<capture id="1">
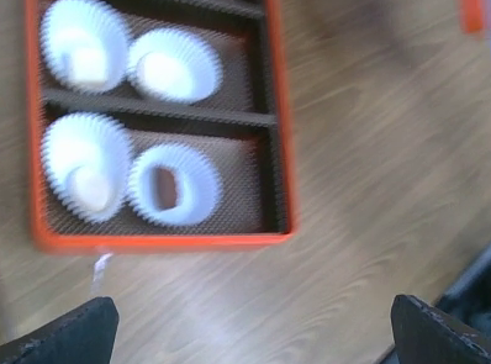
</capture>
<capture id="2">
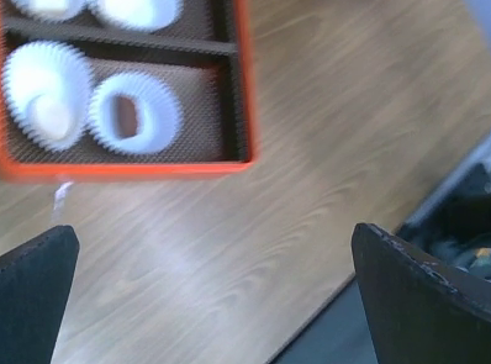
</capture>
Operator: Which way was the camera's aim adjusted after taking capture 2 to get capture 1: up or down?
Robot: up
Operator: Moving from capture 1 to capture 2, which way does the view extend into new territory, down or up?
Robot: down
